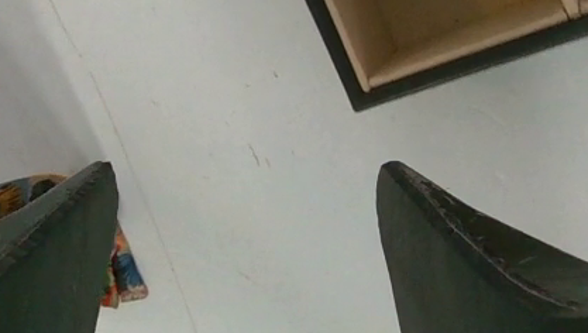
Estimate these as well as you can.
What depth does the camera see pixel <113, 41> at in cm? A rough figure will do. Don't use digits.

twenty-seven centimetres

Between pixel <408, 258> and pixel <336, 330>, which is further from where the shot was taken?

pixel <336, 330>

I'd like the distance from the camera to pixel <295, 234>. In cm, please. A rough figure will do. Don't use digits.

twenty-seven centimetres

How far off is pixel <182, 137> from whoever took this picture in cm? A rough figure will do. Don't use digits.

twenty-seven centimetres

Is pixel <0, 208> less than 20 centimetres out from the lens? True or false?

false

